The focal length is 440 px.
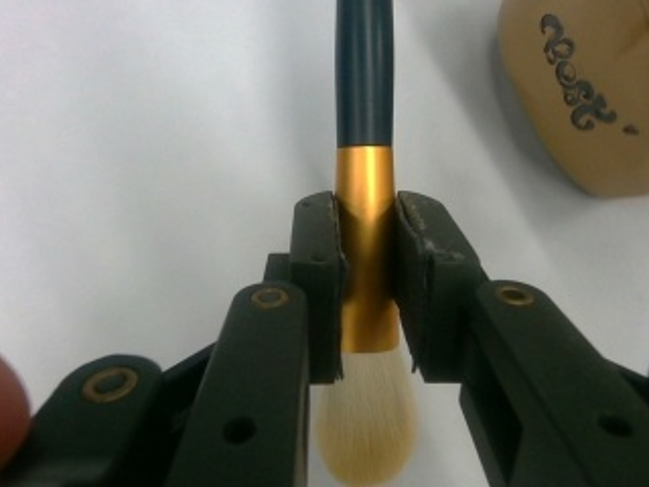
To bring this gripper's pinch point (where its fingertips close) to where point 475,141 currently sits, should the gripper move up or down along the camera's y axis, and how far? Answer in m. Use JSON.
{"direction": "up", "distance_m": 0.041}

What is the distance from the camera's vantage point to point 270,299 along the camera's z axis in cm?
7.2

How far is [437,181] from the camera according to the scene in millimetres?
147

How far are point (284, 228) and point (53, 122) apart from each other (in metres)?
0.086

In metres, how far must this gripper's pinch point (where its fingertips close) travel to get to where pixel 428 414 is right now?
0.058

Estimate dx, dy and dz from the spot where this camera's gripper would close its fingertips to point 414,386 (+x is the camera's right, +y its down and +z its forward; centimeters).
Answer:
(1.7, 3.9, 2.6)

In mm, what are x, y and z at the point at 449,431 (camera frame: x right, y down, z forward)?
(39, 59, 137)

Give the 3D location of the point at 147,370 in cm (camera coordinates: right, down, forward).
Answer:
(-2.4, 1.7, 6.1)

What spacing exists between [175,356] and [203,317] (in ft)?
0.048

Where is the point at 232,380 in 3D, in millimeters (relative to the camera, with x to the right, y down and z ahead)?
(-11, 17, 55)

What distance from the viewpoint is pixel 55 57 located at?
15.2 cm

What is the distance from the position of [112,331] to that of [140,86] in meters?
0.082

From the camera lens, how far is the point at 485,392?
0.228 ft

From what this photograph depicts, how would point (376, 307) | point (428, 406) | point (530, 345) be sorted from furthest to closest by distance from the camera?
point (428, 406)
point (376, 307)
point (530, 345)

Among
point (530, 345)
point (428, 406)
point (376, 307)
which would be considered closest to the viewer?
point (530, 345)

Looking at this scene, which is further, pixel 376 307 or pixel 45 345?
pixel 45 345

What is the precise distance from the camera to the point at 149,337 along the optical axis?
14.1 centimetres

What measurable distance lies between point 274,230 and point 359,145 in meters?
0.064

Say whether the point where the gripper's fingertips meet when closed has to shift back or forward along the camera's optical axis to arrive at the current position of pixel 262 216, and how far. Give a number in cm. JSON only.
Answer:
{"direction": "forward", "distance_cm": 3.3}

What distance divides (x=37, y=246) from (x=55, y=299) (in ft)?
0.061

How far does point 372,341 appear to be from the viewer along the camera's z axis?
3.73 inches

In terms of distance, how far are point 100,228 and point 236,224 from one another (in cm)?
4.4

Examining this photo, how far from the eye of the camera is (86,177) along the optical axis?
0.482ft

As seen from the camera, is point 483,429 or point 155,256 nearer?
point 483,429

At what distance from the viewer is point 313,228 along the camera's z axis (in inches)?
3.37

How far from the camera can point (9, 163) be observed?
0.148 meters
